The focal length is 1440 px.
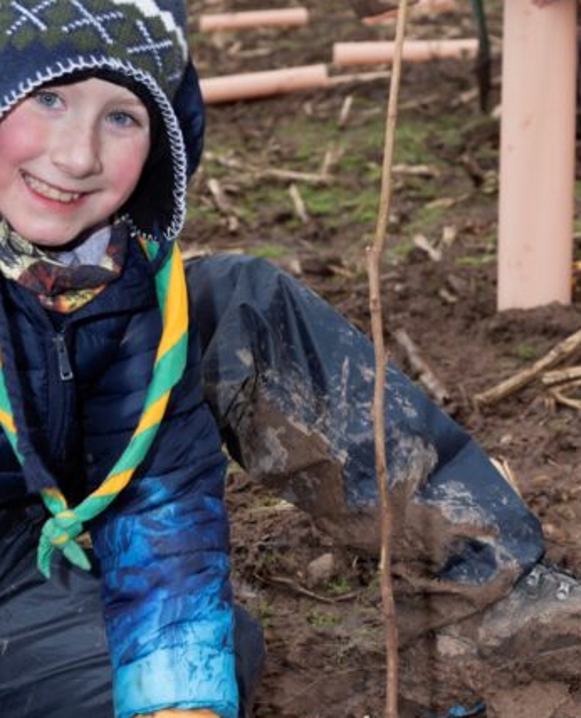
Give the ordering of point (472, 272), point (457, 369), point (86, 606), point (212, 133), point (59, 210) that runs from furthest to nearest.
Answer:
point (212, 133)
point (472, 272)
point (457, 369)
point (86, 606)
point (59, 210)

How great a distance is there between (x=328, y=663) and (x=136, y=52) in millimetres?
1303

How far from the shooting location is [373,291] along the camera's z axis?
1.65m

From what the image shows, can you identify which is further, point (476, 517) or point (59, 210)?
point (476, 517)

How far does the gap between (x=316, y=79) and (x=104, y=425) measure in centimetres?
621

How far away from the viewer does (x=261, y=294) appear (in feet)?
8.77

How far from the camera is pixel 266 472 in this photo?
271cm

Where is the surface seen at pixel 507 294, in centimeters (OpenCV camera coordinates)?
(69, -21, 459)

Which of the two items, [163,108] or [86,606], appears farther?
[86,606]

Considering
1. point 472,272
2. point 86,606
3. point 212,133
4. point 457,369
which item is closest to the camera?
point 86,606

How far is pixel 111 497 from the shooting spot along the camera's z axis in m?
2.29

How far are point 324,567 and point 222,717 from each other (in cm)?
83

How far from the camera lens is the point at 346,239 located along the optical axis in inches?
225

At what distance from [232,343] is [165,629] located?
0.56 meters

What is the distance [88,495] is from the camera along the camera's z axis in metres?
2.52

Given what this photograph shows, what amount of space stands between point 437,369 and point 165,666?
2.14m

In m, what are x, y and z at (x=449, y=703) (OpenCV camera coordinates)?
(0.30, 0.65, 2.71)

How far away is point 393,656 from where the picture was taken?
6.08ft

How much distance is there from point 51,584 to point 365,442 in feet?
2.06

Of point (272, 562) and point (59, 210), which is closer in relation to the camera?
point (59, 210)

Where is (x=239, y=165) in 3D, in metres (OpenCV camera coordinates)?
(-0.24, -0.92, 6.84)

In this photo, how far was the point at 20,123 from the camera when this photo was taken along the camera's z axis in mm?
2084

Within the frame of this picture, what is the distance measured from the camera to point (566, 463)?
12.0ft
